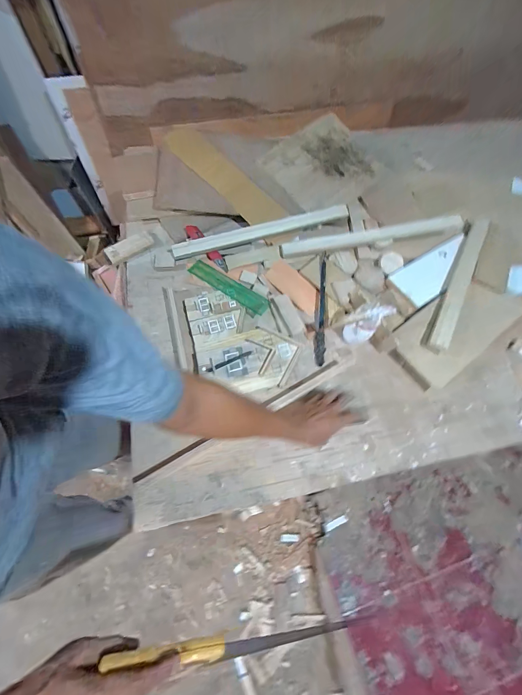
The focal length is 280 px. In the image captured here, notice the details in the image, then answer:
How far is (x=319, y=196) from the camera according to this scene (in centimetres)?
84.4

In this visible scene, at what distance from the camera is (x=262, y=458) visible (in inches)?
23.05

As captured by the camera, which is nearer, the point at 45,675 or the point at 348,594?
the point at 45,675

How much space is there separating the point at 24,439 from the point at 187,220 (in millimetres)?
658

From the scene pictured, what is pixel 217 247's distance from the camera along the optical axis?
769 millimetres

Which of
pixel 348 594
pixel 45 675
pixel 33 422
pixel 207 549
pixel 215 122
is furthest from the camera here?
pixel 215 122

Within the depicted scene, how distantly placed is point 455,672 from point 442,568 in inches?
10.61

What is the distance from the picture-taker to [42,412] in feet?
1.56

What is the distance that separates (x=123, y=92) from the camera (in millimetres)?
1121

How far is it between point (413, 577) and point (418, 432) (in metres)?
0.74

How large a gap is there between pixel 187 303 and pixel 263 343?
0.22 m

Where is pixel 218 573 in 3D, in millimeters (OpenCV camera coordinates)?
(-161, 858, 1075)

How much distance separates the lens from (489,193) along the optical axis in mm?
1004

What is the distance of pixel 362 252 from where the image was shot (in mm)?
812

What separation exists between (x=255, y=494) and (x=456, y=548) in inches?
39.50

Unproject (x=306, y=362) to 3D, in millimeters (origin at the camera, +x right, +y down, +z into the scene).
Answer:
(110, 37, 686)

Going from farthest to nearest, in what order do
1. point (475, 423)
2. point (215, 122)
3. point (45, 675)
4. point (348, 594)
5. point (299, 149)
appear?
point (215, 122)
point (348, 594)
point (299, 149)
point (475, 423)
point (45, 675)

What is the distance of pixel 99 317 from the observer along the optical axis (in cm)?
23.8

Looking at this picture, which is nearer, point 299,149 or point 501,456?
point 299,149

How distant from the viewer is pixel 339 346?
2.258ft

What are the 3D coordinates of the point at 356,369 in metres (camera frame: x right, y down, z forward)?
(0.221, 0.051, 0.658)

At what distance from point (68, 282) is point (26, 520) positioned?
49.8 centimetres

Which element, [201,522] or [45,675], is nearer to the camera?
[45,675]
